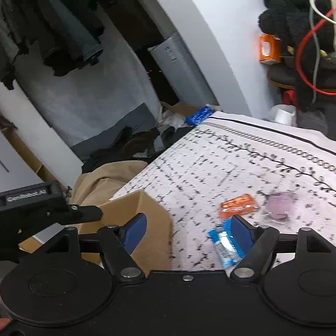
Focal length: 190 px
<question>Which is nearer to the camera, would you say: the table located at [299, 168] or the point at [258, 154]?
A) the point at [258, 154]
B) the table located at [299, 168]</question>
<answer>B</answer>
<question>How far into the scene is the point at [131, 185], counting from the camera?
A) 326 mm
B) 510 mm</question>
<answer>B</answer>
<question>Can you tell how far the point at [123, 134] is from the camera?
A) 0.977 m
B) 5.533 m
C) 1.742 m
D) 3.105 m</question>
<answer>C</answer>
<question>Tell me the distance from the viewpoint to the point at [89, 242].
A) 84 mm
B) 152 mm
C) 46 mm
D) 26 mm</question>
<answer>A</answer>
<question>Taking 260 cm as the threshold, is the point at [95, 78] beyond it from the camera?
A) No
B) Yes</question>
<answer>A</answer>
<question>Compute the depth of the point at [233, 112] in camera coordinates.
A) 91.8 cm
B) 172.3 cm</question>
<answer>A</answer>
